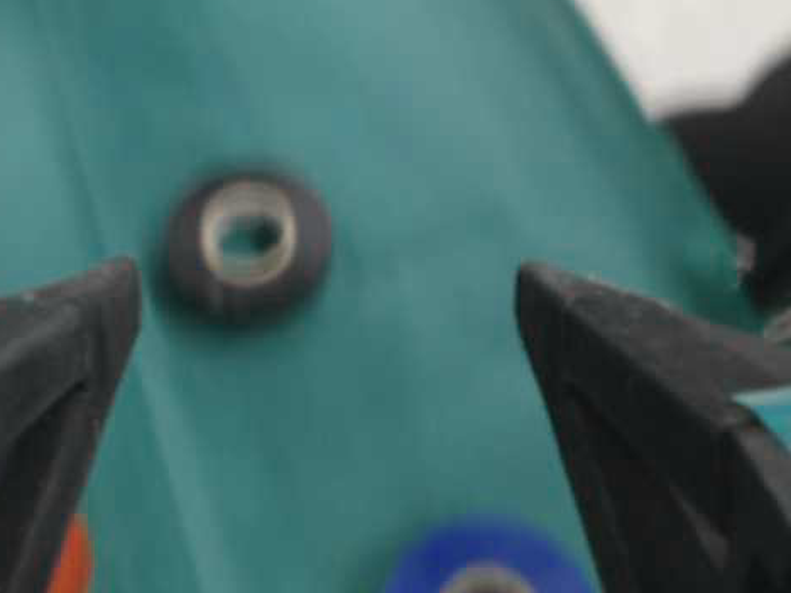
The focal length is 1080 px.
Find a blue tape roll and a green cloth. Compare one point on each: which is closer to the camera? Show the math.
Blue tape roll: pixel (512, 546), depth: about 37.3 cm
Green cloth: pixel (54, 27), depth: about 50.6 cm
Compare the depths: 37.3 < 50.6
Answer: blue tape roll
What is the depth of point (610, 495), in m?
0.130
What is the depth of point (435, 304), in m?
0.435
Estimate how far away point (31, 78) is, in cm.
49.3
